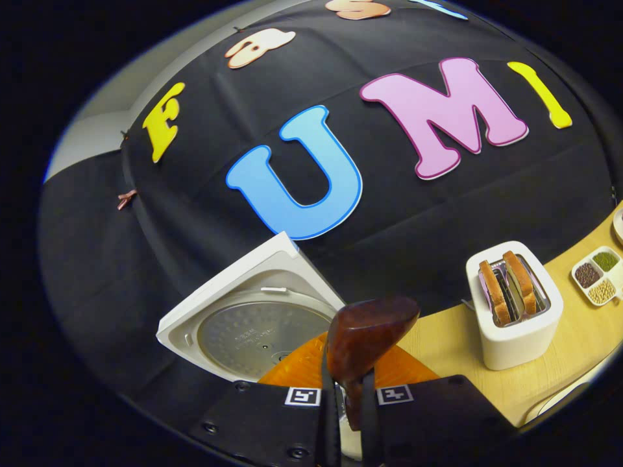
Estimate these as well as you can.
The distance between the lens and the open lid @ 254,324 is 191 millimetres.
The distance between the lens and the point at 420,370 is 69 millimetres.
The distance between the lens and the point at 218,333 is 188 millimetres.
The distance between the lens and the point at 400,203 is 417 millimetres.
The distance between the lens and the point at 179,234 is 550 millimetres.
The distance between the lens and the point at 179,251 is 560 millimetres.
